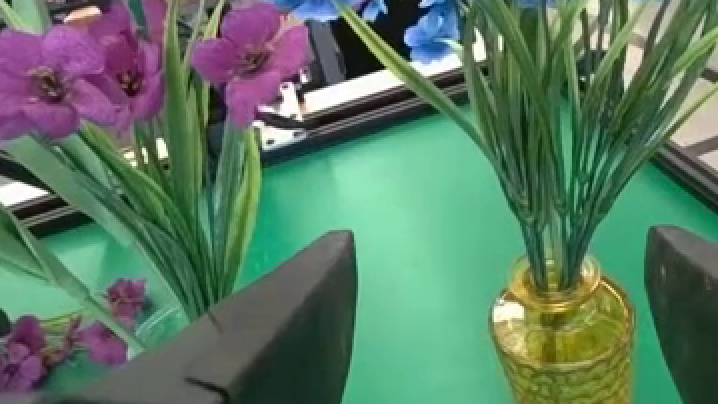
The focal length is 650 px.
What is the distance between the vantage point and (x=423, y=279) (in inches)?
19.33

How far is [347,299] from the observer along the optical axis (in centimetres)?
9.6

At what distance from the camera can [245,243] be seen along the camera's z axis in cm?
25.8

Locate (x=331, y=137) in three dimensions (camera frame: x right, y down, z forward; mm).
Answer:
(-29, -73, 721)

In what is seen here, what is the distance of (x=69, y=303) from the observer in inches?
23.72

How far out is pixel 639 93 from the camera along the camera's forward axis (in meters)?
0.244

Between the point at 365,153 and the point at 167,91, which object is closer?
the point at 167,91

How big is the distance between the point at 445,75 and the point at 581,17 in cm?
54.2

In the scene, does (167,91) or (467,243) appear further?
(467,243)

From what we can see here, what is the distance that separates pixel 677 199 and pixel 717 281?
0.453 meters

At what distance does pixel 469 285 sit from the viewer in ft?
1.547

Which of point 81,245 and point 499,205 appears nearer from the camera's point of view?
point 499,205

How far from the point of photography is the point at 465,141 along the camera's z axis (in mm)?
649

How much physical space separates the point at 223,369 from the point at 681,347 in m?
0.065

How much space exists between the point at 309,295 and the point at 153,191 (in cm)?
16.9

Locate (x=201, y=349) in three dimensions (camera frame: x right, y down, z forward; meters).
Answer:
(-0.016, 0.015, 0.069)

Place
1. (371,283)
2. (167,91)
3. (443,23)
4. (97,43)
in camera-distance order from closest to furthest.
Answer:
(97,43)
(167,91)
(443,23)
(371,283)

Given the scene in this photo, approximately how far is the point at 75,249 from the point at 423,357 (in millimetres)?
415

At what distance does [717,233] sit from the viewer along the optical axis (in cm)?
44.0

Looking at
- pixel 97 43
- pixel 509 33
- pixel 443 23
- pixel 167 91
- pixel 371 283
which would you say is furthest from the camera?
pixel 371 283

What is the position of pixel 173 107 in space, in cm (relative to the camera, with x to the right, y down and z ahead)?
(-6.1, -3.2, 22.0)

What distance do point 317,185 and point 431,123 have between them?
0.146 meters

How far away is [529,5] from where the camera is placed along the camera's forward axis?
25.0 cm
